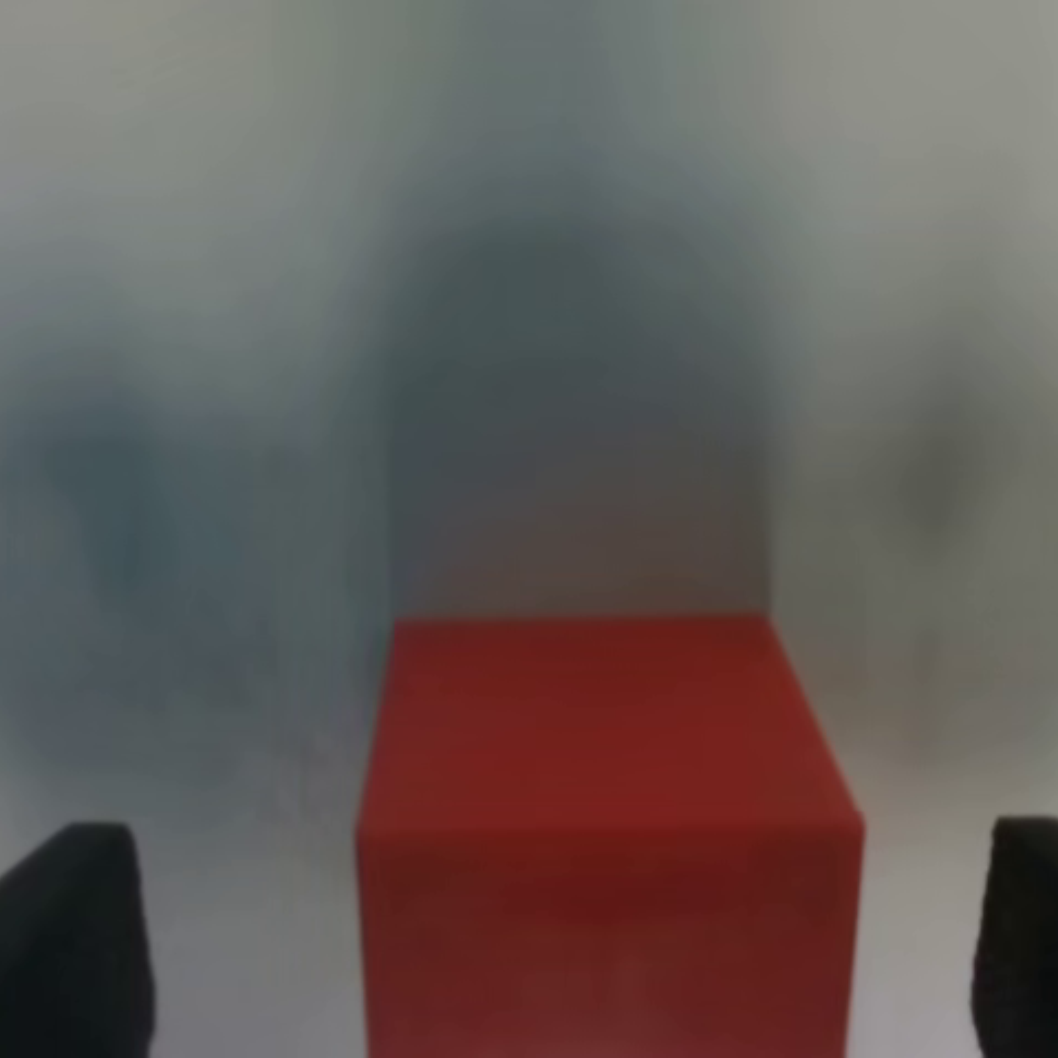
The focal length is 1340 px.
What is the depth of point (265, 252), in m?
0.14
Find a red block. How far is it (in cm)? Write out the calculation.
Pixel: (611, 827)
Endpoints: (358, 837), (862, 837)
Size in the image = 862 - 358 = 504 px
Physical size ~ 4.1 cm
Depth = focal length * physical size / size in the image = 1340 * 4.1 / 504 = 10.9 cm
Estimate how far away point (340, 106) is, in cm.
13.4
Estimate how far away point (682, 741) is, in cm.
12.4
